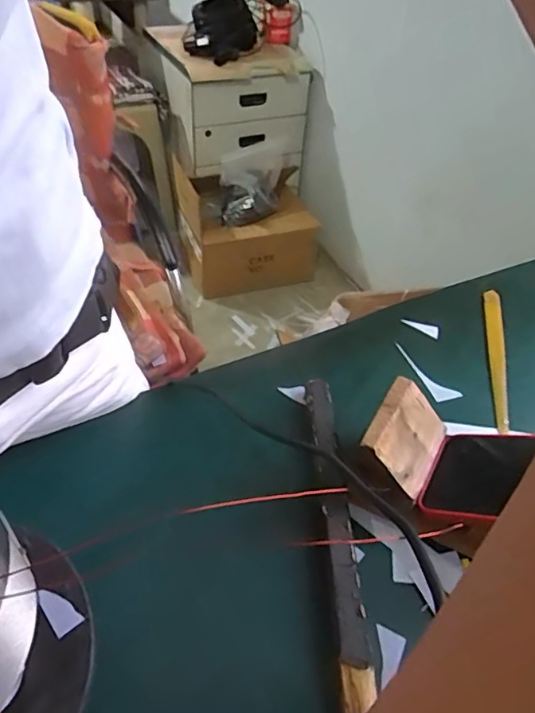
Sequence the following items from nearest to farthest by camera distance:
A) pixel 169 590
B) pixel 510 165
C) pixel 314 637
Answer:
pixel 314 637, pixel 169 590, pixel 510 165

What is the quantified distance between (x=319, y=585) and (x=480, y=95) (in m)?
1.127

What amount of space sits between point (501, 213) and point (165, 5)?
182.8 centimetres

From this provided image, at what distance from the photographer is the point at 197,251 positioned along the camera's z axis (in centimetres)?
161.5

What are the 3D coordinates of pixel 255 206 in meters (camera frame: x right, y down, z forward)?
(-0.037, -0.451, 1.653)

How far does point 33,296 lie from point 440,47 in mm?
1232

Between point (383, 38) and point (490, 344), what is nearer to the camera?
point (490, 344)

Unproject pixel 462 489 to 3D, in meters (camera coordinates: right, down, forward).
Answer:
(0.146, 0.099, 0.410)

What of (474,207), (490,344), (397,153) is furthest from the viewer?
(397,153)

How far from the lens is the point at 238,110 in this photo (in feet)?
5.288

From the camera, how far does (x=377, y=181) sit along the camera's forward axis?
5.074 ft

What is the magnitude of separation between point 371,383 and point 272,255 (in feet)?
4.006

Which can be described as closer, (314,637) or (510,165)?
(314,637)

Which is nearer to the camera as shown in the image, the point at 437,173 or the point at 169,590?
the point at 169,590

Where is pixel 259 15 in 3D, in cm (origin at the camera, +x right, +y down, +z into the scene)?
(-2.2, -98.3, 158.5)

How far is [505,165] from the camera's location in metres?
1.153

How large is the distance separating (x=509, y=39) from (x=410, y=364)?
815mm

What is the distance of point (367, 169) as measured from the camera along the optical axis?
1570 mm

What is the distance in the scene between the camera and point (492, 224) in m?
1.255

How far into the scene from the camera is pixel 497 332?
1.874ft

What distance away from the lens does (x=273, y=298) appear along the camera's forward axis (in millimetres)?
1705

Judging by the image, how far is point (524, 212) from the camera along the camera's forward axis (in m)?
1.145

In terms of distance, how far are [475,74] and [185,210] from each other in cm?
82.1
